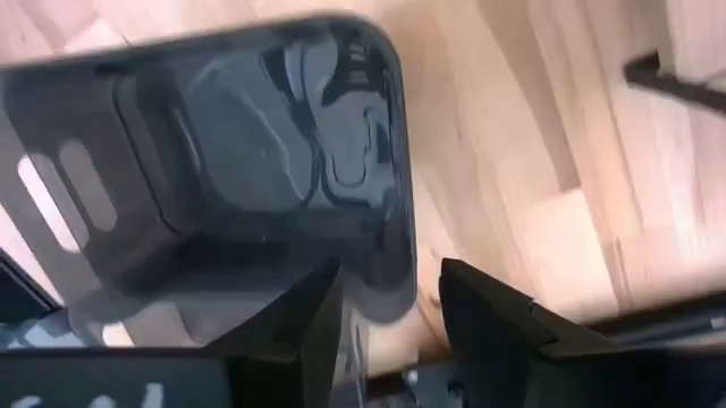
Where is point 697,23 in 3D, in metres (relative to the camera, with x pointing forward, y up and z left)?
(0.176, 0.089, -0.162)

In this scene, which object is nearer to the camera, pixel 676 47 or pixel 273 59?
pixel 676 47

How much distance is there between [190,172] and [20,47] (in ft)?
0.451

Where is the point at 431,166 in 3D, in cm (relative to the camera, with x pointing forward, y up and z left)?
(24.7, 2.7, -4.7)

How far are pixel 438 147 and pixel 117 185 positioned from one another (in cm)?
21.1

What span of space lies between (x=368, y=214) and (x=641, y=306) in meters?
0.220

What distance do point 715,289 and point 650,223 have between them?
3.09 inches

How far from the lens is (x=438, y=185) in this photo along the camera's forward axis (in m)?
0.252

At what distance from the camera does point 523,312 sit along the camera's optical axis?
0.070 meters

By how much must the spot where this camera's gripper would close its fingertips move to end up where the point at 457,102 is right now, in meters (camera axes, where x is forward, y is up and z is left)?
(0.118, 0.083, -0.049)

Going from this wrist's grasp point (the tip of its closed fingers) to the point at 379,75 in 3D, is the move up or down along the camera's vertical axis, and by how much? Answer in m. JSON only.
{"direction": "up", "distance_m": 0.098}

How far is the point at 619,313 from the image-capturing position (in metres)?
0.281

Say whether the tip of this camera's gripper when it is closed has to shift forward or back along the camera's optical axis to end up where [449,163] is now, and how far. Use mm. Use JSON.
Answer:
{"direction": "forward", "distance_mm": 136}

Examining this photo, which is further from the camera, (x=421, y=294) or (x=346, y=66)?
(x=421, y=294)

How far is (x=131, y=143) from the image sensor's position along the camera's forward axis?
0.242 m

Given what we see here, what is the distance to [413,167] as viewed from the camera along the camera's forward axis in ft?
0.818

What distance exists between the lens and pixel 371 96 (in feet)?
0.750

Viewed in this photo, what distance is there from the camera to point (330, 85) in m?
0.230

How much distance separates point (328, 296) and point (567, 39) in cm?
21.0

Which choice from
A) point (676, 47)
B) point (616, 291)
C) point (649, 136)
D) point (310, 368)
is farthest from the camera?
point (616, 291)

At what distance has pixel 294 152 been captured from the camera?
0.827 feet

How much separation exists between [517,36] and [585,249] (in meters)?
0.155

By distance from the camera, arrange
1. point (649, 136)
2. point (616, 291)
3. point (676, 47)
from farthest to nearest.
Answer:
1. point (616, 291)
2. point (649, 136)
3. point (676, 47)

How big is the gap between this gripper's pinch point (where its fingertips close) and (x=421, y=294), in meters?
0.197

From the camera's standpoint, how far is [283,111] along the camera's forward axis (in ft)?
0.792

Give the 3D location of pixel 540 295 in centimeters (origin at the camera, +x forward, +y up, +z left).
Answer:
(28.2, -6.8, -13.8)
